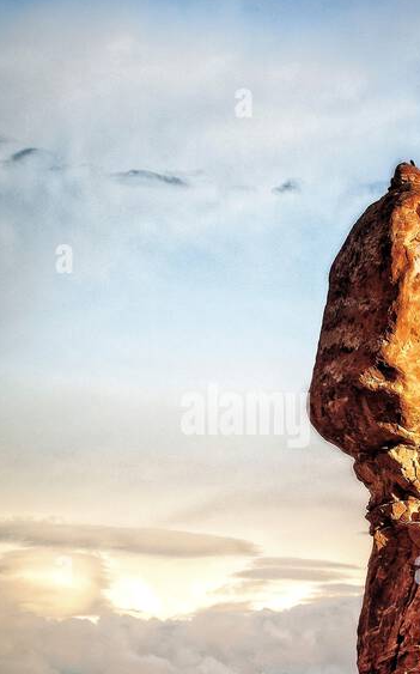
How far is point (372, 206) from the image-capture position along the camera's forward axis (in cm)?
4305

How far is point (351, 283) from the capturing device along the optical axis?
42.0 meters

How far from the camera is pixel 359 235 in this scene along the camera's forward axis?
42.5 m

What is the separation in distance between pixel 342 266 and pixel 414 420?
547 centimetres

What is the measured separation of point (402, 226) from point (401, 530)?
915 centimetres

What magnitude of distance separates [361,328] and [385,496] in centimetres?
510

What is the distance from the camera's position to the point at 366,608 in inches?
1555

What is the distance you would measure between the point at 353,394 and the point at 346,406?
0.43m

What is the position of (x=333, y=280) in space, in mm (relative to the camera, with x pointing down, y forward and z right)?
(-1739, 43013, 3859)

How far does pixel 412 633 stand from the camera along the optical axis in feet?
123

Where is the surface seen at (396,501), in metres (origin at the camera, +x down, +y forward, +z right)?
(4.84, 40.12, 5.53)

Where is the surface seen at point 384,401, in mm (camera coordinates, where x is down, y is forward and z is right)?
(1919, 40543, 5198)

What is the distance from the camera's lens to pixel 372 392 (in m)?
40.5

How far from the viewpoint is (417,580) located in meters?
38.1

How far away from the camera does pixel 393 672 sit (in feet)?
123

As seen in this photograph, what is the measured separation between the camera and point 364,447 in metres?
41.5

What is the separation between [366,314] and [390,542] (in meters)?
6.95
